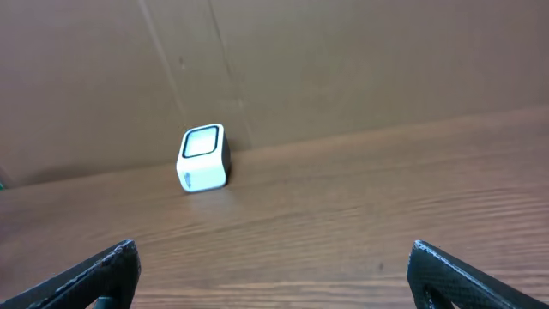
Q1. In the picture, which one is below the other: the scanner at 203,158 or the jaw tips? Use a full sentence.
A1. The jaw tips appear below the scanner at 203,158 in the picture.

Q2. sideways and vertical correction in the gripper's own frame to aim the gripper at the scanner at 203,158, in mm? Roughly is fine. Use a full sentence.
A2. The sideways and vertical offset from the gripper's axis to the scanner at 203,158 is 129 millimetres left and 151 millimetres down.

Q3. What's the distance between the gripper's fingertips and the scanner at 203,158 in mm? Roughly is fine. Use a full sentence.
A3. The straight-line distance between the gripper tips and the scanner at 203,158 is 439 millimetres.

